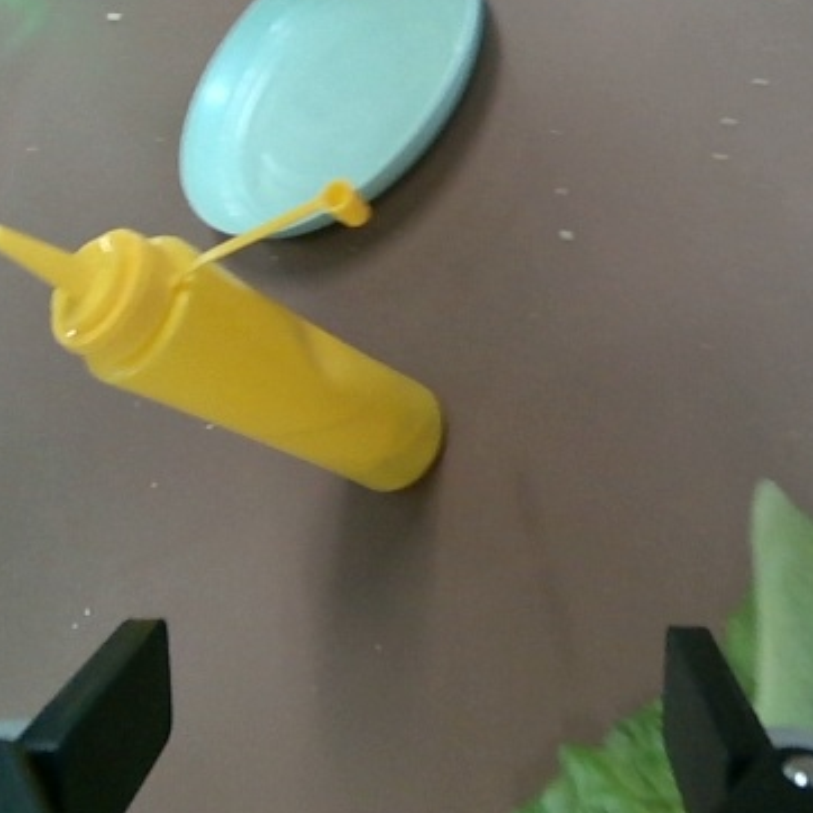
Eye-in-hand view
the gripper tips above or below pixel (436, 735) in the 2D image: above
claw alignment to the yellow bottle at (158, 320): left 8 cm / up 5 cm
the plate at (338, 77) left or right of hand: left
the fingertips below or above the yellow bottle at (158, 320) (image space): below
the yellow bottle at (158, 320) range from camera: 25 cm
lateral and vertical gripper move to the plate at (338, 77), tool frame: left 7 cm / up 16 cm
